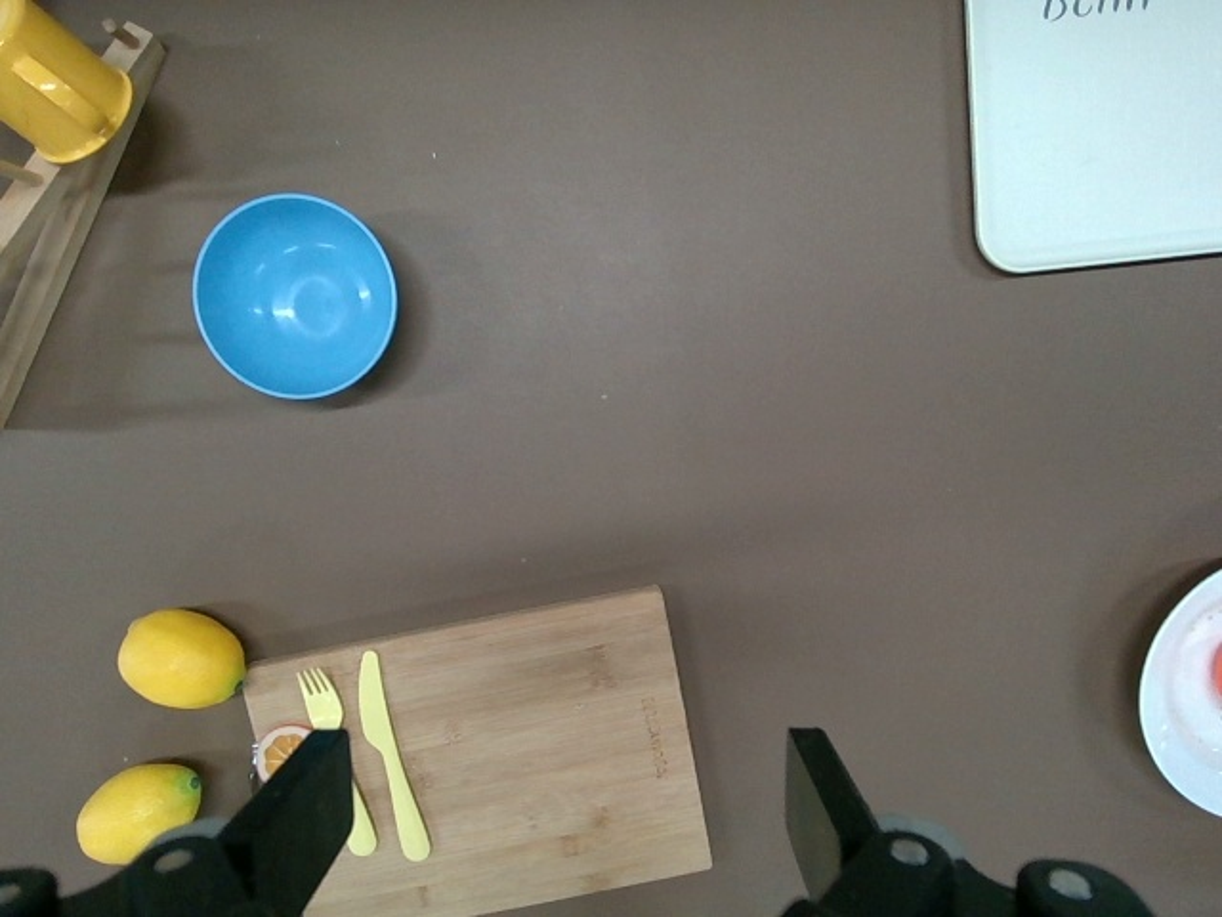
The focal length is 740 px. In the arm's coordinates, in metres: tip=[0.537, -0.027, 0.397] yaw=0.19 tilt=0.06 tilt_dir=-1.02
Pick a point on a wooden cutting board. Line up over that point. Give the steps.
Wooden cutting board: at (541, 725)
Where the gripper would land: (592, 471)
Offset right in the image ~ -0.042 m
Offset up in the image ~ -0.194 m
Image right, in the arm's axes = (cos(yaw), sin(yaw)) = (cos(0.19), sin(0.19)) = (0.982, 0.189)
Image up, in the arm's axes = (-sin(yaw), cos(yaw)) = (-0.189, 0.982)
Move = offset right * image right + offset up * image up = -0.042 * (0.982, 0.189) + (-0.194) * (-0.189, 0.982) = (-0.005, -0.198) m
New position = tip + move = (0.537, -0.027) + (-0.005, -0.198) = (0.532, -0.225) m
Length of the move = sqrt((-0.005)**2 + (-0.198)**2) = 0.198 m
Lined up before moving (within 0.02 m)? 0.198 >= 0.02, so no
